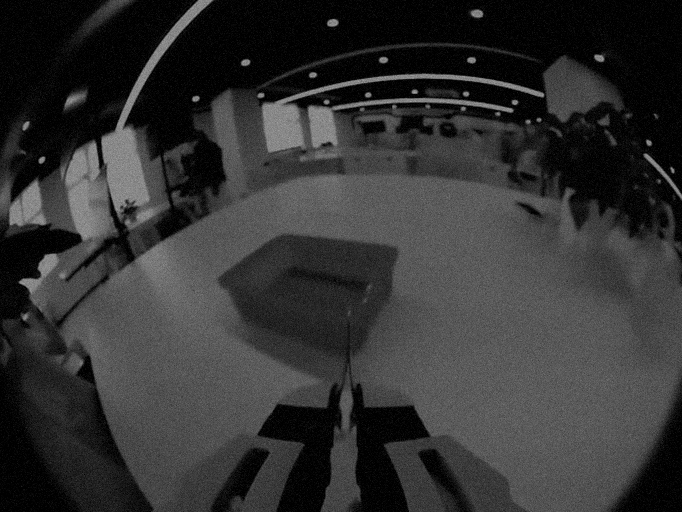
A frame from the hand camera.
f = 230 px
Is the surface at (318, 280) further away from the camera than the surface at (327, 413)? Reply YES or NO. YES
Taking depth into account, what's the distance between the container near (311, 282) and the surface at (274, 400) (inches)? approximately 6.3 inches
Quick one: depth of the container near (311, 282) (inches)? approximately 11.4 inches
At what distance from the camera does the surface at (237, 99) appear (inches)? approximately 100.3 inches
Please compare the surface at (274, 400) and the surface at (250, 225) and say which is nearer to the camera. the surface at (274, 400)
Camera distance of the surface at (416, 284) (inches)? approximately 10.6 inches
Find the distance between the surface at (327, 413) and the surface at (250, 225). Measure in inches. approximately 21.5 inches
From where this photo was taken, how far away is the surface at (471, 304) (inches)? approximately 8.9 inches
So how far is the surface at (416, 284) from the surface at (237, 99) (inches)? approximately 158.7 inches
